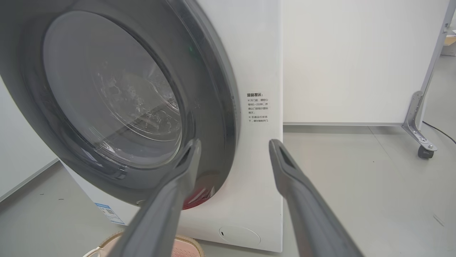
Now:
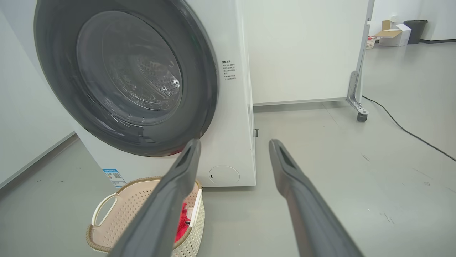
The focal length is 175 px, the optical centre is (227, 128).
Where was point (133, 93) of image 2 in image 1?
[124, 122]
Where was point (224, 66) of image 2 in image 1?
[249, 101]
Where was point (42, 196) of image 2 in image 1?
[39, 216]
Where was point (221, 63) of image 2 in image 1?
[244, 96]
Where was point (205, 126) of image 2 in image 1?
[215, 187]
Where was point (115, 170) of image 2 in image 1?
[108, 206]
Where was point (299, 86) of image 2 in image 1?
[340, 106]
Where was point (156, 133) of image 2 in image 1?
[149, 182]
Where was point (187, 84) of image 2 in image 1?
[189, 125]
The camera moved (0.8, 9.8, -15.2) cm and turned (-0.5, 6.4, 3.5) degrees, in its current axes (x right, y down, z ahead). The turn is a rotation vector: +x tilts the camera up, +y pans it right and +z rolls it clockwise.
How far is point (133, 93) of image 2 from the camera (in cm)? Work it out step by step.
Match in image 1: (124, 122)
Lens distortion: small
Without the rotation = (124, 122) rotated by (0.5, -6.4, -3.5) degrees = (95, 127)
Shift in x = 95 − 133 = -38 px
Pixels from centre = 95 − 227 = -132 px
Depth = (focal length × move right − pixels from centre × move ahead) ÷ shift = (175 × 0.8 − (-132) × (-15.2)) ÷ (-38) = (140 − 2006.4) ÷ (-38) = -1866.4 ÷ (-38) = 49.1 cm
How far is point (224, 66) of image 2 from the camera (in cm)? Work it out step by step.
Match in image 1: (249, 101)
Lens distortion: small
Without the rotation = (249, 101) rotated by (0.5, -6.4, -3.5) degrees = (228, 99)
Shift in y = 99 − 66 = 33 px
Pixels from centre = 99 − 128 = -29 px
Depth = (focal length × move down − pixels from centre × move ahead) ÷ shift = (175 × 9.8 − (-29) × (-15.2)) ÷ 33 = (1715 − 440.8) ÷ 33 = 1274.2 ÷ 33 = 38.6 cm
